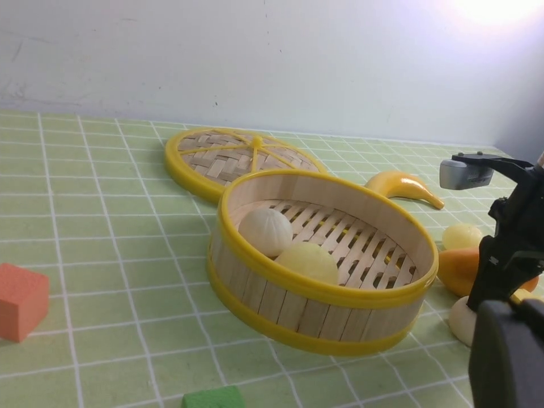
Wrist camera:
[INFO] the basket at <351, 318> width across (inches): 7.6
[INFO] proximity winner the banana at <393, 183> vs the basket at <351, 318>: basket
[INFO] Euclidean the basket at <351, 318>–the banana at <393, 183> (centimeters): 34.6
